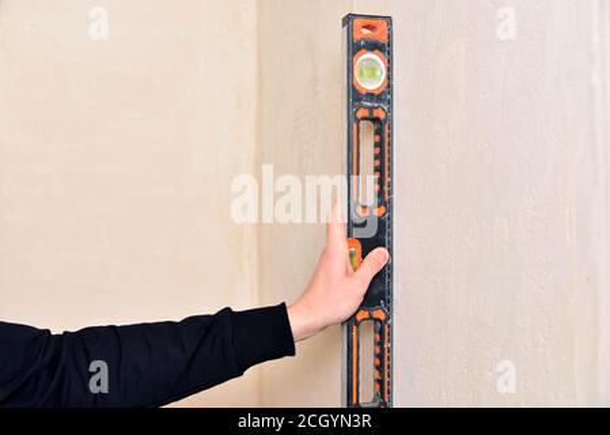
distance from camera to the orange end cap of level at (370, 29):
1.57 m
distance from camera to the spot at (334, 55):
1.82 m
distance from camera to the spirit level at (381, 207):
1.57 m
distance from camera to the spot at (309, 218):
1.96 m
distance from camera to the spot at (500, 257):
1.35 m
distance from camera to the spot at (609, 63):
1.21 m
